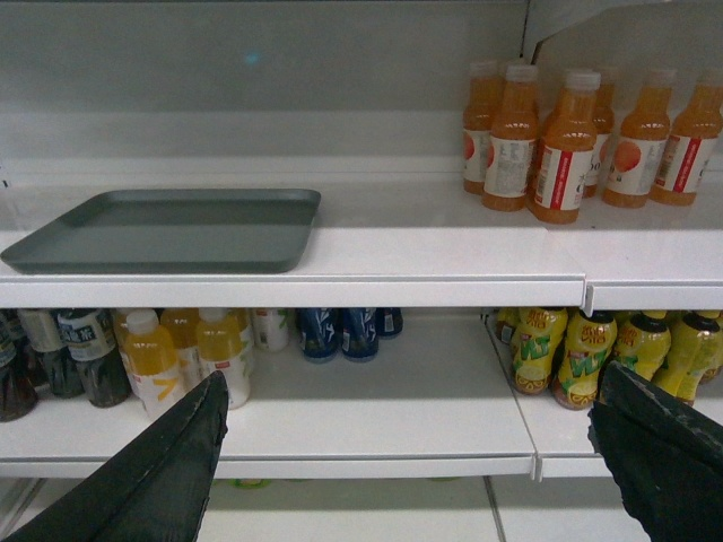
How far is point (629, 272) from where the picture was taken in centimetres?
52.0
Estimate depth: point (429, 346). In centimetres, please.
86.1
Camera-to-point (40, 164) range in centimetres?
78.0
